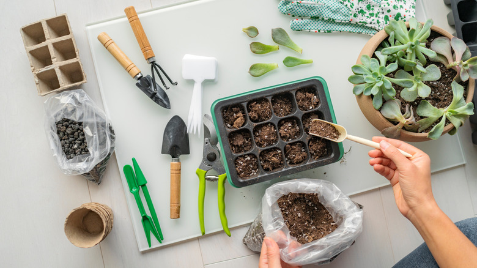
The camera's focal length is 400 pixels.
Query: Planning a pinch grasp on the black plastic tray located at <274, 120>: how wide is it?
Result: 0.181 metres.
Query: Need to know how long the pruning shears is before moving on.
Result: 0.204 metres.
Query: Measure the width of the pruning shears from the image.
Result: 0.049 metres.
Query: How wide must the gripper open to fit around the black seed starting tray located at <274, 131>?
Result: 0.185 metres.
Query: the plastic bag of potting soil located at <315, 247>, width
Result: 0.173 metres.
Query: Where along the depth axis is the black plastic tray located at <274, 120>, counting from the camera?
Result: 0.623 metres.
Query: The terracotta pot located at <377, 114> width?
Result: 0.173 metres.
